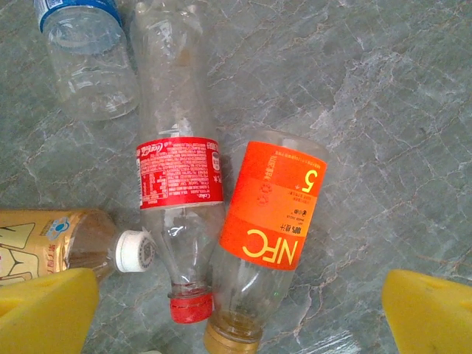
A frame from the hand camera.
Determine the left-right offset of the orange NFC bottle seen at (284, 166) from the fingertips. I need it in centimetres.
right 2.8
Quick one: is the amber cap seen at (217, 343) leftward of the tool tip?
Yes
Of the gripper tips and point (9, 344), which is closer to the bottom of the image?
Point (9, 344)
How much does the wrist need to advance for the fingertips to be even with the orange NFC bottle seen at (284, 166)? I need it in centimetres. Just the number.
9.6
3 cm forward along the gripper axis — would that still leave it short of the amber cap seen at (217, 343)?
Yes
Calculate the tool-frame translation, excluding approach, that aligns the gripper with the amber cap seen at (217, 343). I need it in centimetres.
left 1.5; down 11.3
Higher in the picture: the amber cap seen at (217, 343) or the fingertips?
The fingertips
